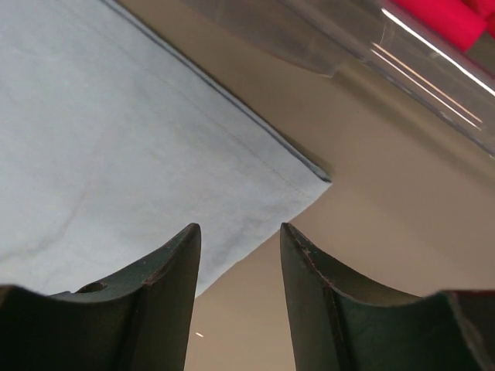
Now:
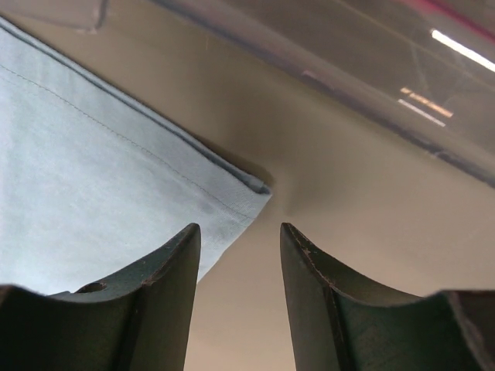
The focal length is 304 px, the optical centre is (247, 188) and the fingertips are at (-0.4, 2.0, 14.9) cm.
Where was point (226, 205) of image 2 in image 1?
[294, 187]
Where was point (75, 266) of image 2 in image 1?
[147, 228]
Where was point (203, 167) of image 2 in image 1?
[281, 156]
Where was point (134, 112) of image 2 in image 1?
[233, 107]
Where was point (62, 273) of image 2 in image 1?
[133, 234]
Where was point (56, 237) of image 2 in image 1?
[136, 203]
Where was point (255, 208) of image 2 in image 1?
[318, 192]
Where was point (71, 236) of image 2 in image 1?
[150, 203]
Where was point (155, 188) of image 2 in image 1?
[235, 168]
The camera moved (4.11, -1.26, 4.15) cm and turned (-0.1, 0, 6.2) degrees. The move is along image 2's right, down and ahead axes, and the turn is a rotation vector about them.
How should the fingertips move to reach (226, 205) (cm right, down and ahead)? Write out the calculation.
In image 1: (294, 187)
Lens distortion: small
With the camera's turn undone = (294, 187) rotated by (0.1, 0, -6.2) degrees = (294, 181)
Shift in x = 294 - 226 = 68 px
Pixels from centre = 294 - 247 = 47 px
Depth = (focal length × move right - pixels from centre × move ahead) / shift = (304 × 4.11 - 47 × 4.15) / 68 = (1249.44 - 195.05) / 68 = 1054.39 / 68 = 15.5 cm
Right of the camera = (x - centre x) × depth / focal length = (226 - 247) × 15.5 / 304 = -1.1 cm
Down from the camera = (y - centre y) × depth / focal length = (205 - 188) × 15.5 / 304 = 0.9 cm
From the fingertips = (right, down, depth) - fingertips = (-1.1, 0.9, 15.5) - (-0.4, 2.0, 14.9) = (-0.7, -1.1, 0.6) cm
Between the fingers? maybe
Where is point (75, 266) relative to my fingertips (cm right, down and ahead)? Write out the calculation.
In image 1: (147, 228)
Lens distortion: small
With the camera's turn undone = (147, 228) rotated by (0.1, 0, -6.2) degrees = (152, 238)
Shift in x = 152 - 75 = 77 px
Pixels from centre = 152 - 247 = -95 px
Depth = (focal length × move right - pixels from centre × move ahead) / shift = (304 × 4.11 - (-95) × 4.15) / 77 = (1249.44 - (-394.25)) / 77 = 1643.69 / 77 = 21.3 cm
Right of the camera ≈ -12.2 cm
Down from the camera ≈ 5.5 cm
From the fingertips = (right, down, depth) - fingertips = (-12.2, 5.5, 21.3) - (-0.4, 2.0, 14.9) = (-11.8, 3.5, 6.4) cm
Between the fingers? no
